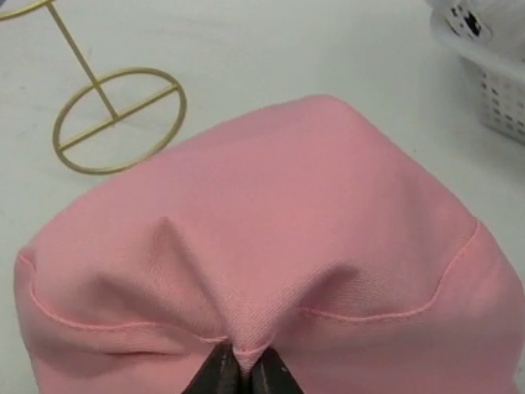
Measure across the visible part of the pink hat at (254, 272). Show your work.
True size ≈ 14.7 cm
Opposite edges: (15, 274), (513, 271)
Apparent size = sqrt((513 - 15)^2 + (274 - 271)^2) = 498 px
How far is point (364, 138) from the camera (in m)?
0.169
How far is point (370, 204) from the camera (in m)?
0.153
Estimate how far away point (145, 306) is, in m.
0.147
